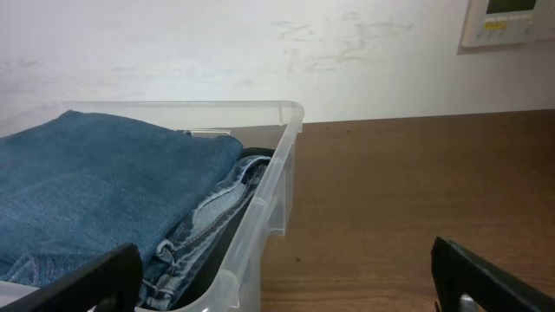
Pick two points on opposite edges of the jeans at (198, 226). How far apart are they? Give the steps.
Real size ≈ 3.0 cm
Edges: (185, 217), (217, 240)
Apparent size = √((217 - 185)² + (240 - 217)²) = 39 px
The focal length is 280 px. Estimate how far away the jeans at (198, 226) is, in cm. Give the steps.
Depth = focal length × real size / apparent size = 280 × 3.0 / 39 = 21.5 cm
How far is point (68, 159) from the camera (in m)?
0.274
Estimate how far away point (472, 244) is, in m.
0.307
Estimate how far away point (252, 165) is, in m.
0.251
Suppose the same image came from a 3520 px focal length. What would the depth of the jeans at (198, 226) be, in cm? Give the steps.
Depth = focal length × real size / apparent size = 3520 × 3.0 / 39 = 270.8 cm
